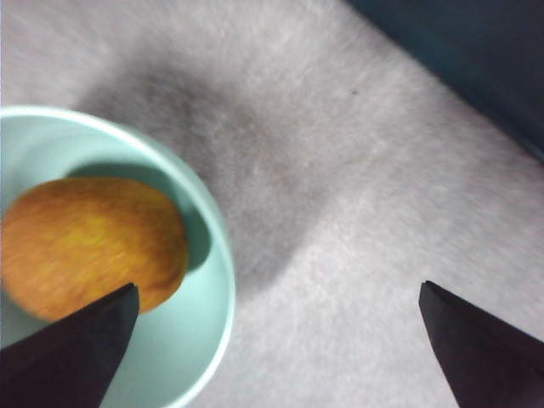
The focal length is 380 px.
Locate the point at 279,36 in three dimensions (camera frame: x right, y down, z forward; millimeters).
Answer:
(0, -68, 158)

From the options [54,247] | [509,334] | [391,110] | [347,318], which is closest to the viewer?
[509,334]

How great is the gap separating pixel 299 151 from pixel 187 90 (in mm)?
55

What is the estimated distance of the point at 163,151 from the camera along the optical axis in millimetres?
132

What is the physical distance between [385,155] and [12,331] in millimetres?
175

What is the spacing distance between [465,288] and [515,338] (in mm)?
107

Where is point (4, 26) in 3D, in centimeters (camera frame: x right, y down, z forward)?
(-11.5, -7.4, 16.0)

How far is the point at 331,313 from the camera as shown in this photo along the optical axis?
191mm

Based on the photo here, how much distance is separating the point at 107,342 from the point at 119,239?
4.7 cm

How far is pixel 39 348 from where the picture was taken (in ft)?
0.27

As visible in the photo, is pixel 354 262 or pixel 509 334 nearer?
pixel 509 334

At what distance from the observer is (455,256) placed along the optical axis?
7.12 inches

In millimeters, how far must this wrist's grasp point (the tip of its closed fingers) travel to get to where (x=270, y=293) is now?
68

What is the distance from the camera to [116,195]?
0.494ft

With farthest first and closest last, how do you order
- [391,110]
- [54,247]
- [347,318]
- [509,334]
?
1. [347,318]
2. [391,110]
3. [54,247]
4. [509,334]

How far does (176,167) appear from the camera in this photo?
4.88 inches

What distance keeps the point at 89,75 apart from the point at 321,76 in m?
0.10

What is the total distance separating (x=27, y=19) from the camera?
159 mm

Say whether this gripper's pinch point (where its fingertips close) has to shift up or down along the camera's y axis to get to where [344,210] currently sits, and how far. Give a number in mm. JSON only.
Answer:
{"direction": "up", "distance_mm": 26}

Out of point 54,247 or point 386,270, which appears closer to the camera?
point 54,247

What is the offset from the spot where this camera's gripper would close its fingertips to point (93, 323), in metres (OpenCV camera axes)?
(-0.048, 0.001, -0.026)

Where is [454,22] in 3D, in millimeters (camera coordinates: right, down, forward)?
(69, -71, 152)

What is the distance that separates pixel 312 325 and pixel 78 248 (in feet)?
0.37

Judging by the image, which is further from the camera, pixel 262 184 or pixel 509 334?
pixel 262 184

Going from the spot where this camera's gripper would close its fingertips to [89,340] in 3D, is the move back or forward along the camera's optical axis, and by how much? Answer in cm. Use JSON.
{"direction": "back", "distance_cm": 2.7}

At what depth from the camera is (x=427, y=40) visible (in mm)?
154

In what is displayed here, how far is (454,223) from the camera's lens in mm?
177
